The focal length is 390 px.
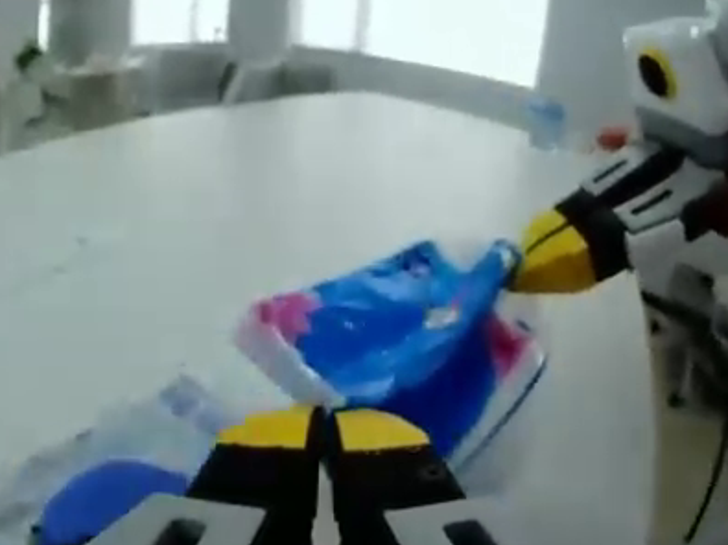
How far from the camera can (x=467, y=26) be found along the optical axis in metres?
1.849

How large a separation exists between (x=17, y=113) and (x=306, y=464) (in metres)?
3.164

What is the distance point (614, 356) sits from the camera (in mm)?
340

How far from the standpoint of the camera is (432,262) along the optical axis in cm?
20.5

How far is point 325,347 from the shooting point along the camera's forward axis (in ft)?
0.483

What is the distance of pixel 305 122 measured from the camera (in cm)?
101.9

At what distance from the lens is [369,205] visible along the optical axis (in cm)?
56.9

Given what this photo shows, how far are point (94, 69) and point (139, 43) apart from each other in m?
1.233

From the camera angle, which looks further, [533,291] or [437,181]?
[437,181]

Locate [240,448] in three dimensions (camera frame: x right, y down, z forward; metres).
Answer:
(-0.028, 0.042, 0.082)

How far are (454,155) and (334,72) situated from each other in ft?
5.962

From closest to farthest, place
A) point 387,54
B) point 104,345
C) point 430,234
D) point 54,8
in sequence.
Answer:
point 104,345 → point 430,234 → point 387,54 → point 54,8

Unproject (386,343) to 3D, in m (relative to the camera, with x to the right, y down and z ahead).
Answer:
(0.009, 0.029, 0.157)

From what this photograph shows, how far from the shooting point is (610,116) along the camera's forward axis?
1670 millimetres

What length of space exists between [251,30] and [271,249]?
2818 mm

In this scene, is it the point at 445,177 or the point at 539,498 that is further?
the point at 445,177

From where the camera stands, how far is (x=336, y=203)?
558mm

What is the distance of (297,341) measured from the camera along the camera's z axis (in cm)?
14.4

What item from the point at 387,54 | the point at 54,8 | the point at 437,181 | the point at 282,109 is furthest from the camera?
the point at 54,8

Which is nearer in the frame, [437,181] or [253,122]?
[437,181]

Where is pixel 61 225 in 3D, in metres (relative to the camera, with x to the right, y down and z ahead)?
(-0.385, -0.053, 0.389)

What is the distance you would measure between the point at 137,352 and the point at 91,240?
0.209m
